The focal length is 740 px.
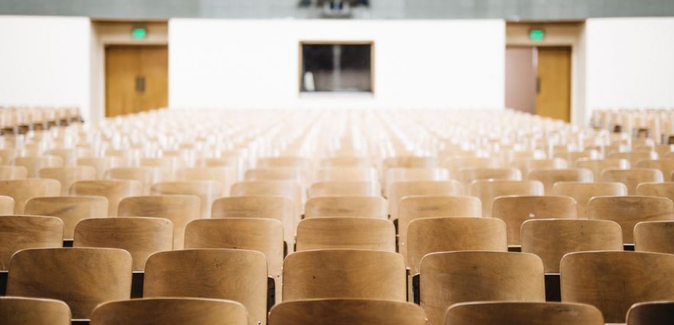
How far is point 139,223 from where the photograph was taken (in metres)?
3.23

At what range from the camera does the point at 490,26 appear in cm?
1746

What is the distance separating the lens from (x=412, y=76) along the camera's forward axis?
701 inches

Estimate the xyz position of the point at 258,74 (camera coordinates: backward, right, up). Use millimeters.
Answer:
(-17862, -1880, 2129)

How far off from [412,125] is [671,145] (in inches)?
180

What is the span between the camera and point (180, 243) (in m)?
3.85

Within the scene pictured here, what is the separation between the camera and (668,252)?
303 cm

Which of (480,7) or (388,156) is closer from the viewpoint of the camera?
(388,156)

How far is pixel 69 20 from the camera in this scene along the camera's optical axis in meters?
17.6

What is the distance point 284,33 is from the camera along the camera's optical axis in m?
17.6

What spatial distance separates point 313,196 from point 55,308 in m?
2.59

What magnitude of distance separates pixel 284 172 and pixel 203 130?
15.1 feet

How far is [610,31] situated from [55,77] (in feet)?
43.3

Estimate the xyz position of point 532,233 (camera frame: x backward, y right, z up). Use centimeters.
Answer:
(-318, 84, -30)

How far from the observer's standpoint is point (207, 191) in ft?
14.8

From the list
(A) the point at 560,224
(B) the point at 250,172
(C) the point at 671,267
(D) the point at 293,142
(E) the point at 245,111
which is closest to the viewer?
(C) the point at 671,267

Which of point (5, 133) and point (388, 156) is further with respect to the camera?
point (5, 133)

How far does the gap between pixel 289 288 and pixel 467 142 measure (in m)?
5.67

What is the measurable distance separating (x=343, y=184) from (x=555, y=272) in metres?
1.74

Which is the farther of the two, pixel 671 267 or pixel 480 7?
pixel 480 7

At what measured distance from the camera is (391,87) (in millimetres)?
17842

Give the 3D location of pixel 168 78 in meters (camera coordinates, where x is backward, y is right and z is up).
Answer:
(-19.10, -4.34, 2.15)

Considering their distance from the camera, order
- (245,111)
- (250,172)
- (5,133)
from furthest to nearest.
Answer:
(245,111)
(5,133)
(250,172)
